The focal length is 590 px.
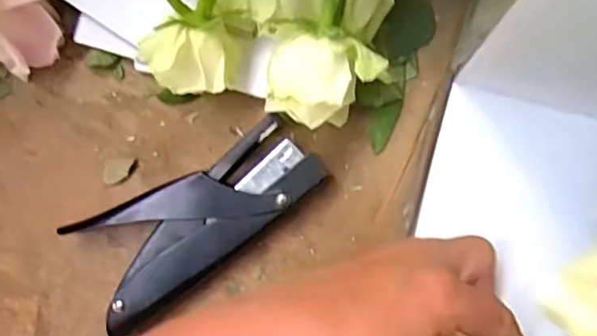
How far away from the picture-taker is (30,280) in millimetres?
360

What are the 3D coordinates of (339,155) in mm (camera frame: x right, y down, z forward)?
(25, -7, 348)

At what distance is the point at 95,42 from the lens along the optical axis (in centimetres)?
35.5

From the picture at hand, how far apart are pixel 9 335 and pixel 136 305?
0.094 metres

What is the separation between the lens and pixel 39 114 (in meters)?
0.366

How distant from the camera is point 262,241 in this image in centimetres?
34.9

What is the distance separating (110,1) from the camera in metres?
0.352

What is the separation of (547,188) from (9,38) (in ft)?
1.010

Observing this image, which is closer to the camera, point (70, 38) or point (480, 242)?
point (480, 242)

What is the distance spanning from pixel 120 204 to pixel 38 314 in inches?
3.32

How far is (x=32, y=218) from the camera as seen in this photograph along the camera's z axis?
0.361 metres

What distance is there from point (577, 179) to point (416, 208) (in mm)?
94

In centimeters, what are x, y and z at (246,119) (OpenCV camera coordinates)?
(-3.0, -2.8, 35.4)

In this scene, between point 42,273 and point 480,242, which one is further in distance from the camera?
point 42,273

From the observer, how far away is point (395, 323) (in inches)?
8.68

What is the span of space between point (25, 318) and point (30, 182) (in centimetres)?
8.3

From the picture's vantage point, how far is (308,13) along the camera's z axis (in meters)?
0.320

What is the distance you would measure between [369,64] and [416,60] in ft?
0.189

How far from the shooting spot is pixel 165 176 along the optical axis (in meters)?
0.357

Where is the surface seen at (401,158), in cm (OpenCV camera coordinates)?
(6.0, -0.5, 34.2)
